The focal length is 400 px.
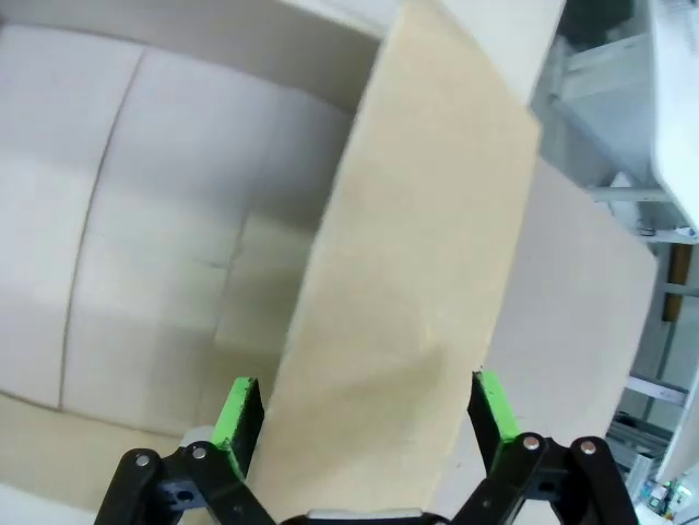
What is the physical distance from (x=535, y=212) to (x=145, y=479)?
0.968ft

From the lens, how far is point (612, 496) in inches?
2.61

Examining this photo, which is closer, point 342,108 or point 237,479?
point 237,479

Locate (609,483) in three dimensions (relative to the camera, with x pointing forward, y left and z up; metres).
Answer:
(0.070, -0.063, -0.049)

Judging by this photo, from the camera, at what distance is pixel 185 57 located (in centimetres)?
18.9

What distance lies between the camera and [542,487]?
87 millimetres

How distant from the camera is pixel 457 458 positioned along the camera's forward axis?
0.283 meters

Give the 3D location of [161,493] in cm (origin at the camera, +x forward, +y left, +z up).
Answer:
(8.4, 4.7, -5.6)

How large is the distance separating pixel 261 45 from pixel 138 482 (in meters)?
0.192

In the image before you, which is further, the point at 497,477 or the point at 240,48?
the point at 240,48

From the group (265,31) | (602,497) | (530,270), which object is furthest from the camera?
(530,270)

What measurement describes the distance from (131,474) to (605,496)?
11.4cm

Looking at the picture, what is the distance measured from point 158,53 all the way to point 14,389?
21.5 centimetres

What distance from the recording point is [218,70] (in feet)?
0.647

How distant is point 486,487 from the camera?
0.250 feet

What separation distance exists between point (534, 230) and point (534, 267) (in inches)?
1.11

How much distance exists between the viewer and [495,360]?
281 mm

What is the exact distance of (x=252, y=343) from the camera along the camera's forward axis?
215 mm

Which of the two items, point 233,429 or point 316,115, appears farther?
point 316,115

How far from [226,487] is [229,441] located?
0.068ft

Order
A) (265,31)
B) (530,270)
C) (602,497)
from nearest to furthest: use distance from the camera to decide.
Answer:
1. (602,497)
2. (265,31)
3. (530,270)

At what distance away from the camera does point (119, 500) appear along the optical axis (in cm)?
7.2

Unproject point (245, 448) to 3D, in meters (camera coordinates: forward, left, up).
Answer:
(0.111, 0.030, -0.053)
